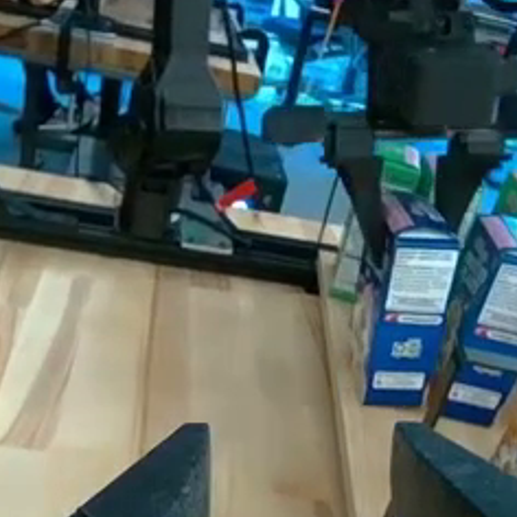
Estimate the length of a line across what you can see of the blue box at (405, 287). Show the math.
Actual size ~ 13.3 cm
Edge pixels: (384, 405), (421, 200)
Apparent size = sqrt((421 - 384)**2 + (405 - 200)**2) = 208 px
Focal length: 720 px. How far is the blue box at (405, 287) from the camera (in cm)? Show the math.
Depth = focal length * actual size / apparent size = 720 * 13.3 / 208 = 46.0 cm
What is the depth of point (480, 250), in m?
0.45
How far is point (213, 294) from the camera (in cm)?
66.0
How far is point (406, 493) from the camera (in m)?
0.10
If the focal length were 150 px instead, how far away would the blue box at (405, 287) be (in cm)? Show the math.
Depth = focal length * actual size / apparent size = 150 * 13.3 / 208 = 9.6 cm
